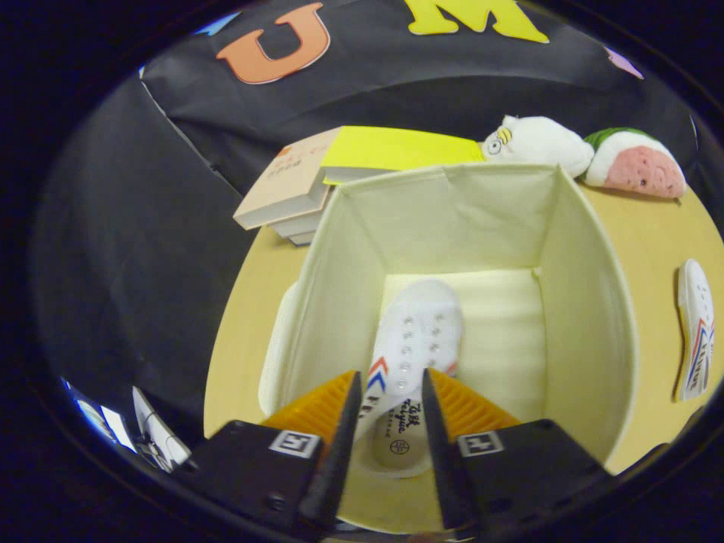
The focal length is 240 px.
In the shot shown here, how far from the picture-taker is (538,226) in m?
0.18

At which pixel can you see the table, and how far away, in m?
(244, 317), 0.417 m

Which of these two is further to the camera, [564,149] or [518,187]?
[564,149]

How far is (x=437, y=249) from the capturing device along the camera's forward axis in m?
0.25

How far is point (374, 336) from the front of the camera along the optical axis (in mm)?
245

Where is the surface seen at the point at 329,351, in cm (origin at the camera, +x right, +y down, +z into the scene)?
(-2.5, 6.8, 17.0)

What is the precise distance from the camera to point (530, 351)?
18.9 cm

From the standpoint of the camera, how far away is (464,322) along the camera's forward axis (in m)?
0.24

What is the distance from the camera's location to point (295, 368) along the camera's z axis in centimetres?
13.2

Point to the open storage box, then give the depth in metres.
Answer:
(588, 302), 0.108 metres

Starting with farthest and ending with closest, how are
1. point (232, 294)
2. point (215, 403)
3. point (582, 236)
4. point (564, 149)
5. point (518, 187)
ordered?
point (232, 294) → point (215, 403) → point (564, 149) → point (518, 187) → point (582, 236)

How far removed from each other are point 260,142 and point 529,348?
0.76 meters

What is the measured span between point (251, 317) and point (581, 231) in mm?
480

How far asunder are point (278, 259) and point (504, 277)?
40.2 cm

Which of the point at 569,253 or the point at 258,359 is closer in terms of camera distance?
the point at 569,253

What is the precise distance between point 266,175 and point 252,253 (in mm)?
220

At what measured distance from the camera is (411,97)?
37.9 centimetres

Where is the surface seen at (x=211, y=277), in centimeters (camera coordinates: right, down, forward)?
(-45.8, 1.5, 63.0)

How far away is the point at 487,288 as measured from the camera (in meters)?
0.25

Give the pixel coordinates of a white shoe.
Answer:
(411, 343)
